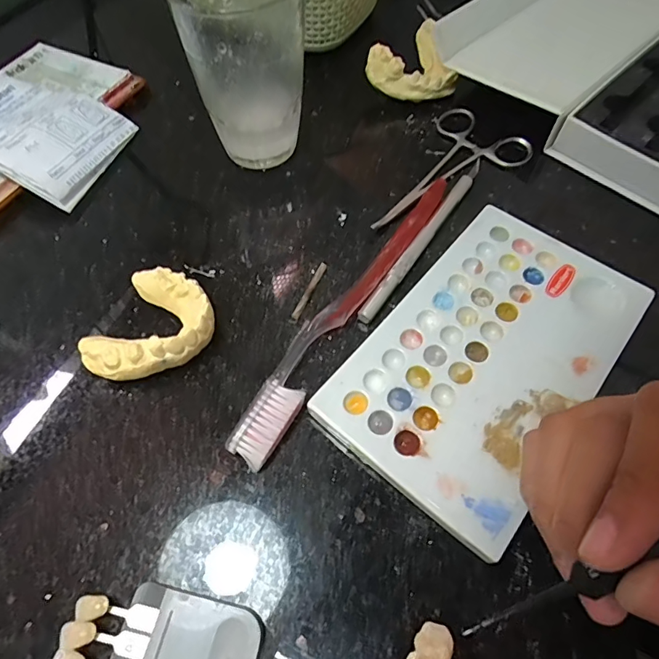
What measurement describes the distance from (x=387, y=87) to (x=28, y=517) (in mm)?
309

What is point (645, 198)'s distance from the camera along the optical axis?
262 millimetres

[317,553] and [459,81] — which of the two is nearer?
[317,553]

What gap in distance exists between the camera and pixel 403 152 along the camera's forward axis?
0.970 ft

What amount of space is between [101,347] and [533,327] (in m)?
0.198

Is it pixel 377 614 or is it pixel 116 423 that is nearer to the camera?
pixel 377 614

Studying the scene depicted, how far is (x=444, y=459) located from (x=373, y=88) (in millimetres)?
249

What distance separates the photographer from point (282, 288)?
0.241 m

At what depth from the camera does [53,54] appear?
1.072 feet

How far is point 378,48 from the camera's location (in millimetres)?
296

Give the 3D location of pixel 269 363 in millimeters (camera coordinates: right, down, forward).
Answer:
(-29, 16, 219)

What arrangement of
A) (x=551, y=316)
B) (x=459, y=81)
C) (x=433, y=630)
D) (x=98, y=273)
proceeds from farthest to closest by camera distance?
1. (x=459, y=81)
2. (x=98, y=273)
3. (x=551, y=316)
4. (x=433, y=630)

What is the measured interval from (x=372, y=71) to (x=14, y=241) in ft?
0.797

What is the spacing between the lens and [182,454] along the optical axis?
19.8 cm

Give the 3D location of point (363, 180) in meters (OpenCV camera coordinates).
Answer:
(0.021, -0.092, 0.283)

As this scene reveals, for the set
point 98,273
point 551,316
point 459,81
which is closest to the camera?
point 551,316

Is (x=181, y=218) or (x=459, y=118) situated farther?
(x=459, y=118)

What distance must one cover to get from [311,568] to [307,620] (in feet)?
0.056

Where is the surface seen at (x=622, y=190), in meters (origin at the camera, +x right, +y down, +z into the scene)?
(0.173, -0.082, 0.269)

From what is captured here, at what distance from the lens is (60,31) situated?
0.474 metres

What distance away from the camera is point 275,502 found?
18.8cm

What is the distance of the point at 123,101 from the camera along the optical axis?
316 millimetres

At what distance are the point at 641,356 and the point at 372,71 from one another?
234 millimetres
